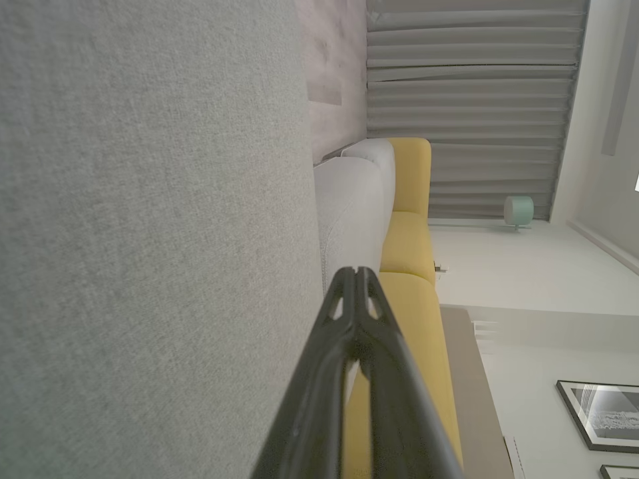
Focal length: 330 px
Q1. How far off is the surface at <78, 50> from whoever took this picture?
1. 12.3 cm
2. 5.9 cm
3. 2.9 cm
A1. 1

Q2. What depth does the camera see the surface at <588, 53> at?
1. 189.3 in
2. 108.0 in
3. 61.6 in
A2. 2

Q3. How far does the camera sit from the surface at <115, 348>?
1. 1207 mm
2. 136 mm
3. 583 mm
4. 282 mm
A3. 2

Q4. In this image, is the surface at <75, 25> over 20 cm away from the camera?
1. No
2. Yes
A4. 1

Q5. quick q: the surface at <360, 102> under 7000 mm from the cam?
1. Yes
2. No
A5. 1

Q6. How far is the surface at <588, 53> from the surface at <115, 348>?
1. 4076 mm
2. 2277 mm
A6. 1

